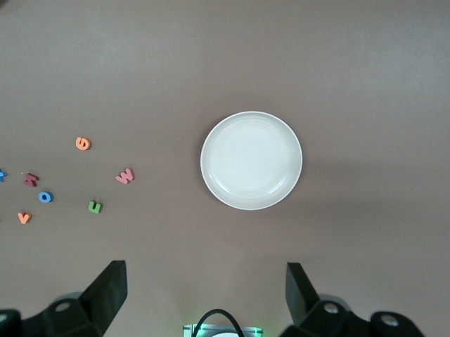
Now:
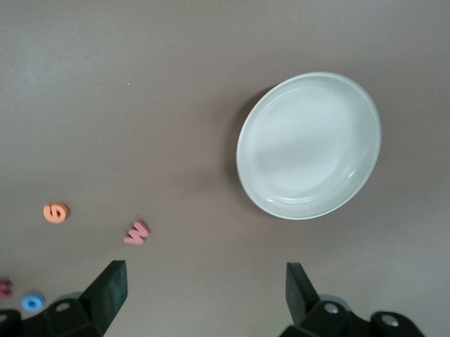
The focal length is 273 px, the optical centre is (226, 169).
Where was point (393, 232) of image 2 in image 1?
[302, 247]
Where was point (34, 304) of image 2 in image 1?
[45, 198]
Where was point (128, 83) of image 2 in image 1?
[154, 82]
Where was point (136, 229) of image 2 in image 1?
[126, 173]
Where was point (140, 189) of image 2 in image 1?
[138, 148]
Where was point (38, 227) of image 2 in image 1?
[69, 148]
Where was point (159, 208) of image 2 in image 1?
[145, 165]
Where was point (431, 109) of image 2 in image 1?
[346, 165]
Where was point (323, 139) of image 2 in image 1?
[264, 158]
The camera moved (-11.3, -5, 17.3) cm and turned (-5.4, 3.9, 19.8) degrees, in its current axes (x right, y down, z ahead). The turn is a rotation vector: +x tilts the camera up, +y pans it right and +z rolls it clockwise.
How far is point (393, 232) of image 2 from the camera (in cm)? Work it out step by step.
Match in image 1: (302, 247)
Lens distortion: small
With the camera's turn undone = (302, 247) rotated by (5.4, -3.9, -19.8) degrees = (298, 193)
Disparity in x = 298 − 393 = -95 px
Pixels from centre = 298 − 226 = 72 px
Depth = (focal length × move right − pixels from centre × move ahead) / disparity = (273 × (-11.3) − 72 × 17.3) / (-95) = (-3084.9 − 1245.6) / (-95) = -4330.5 / (-95) = 45.6 cm
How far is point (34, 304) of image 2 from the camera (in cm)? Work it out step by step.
Match in image 1: (45, 198)
Lens distortion: small
With the camera's turn undone = (45, 198) rotated by (5.4, -3.9, -19.8) degrees = (38, 238)
Disparity in y = 238 − 304 = -66 px
Pixels from centre = 238 − 169 = 69 px
Depth = (focal length × move down − pixels from centre × move ahead) / disparity = (273 × (-5) − 69 × 17.3) / (-66) = (-1365 − 1193.7) / (-66) = -2558.7 / (-66) = 38.8 cm
